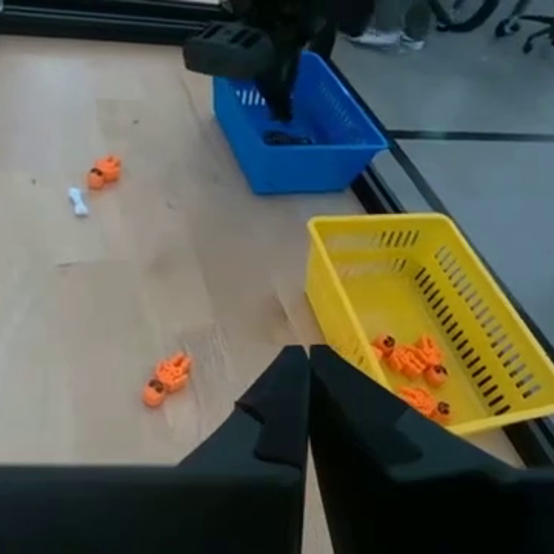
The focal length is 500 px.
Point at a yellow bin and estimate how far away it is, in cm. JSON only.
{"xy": [436, 314], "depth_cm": 35.8}
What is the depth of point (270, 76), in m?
0.382
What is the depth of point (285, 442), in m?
0.063
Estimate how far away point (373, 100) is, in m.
2.412
